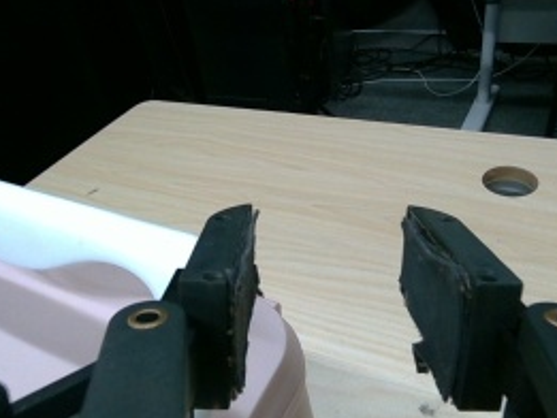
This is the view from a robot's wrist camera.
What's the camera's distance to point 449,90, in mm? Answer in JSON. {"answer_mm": 1797}
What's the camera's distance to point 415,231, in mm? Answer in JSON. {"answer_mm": 94}
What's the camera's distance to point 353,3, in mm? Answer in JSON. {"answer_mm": 2098}
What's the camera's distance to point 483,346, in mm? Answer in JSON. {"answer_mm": 72}
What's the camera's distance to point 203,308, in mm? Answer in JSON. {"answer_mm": 74}
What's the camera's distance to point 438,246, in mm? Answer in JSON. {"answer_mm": 85}
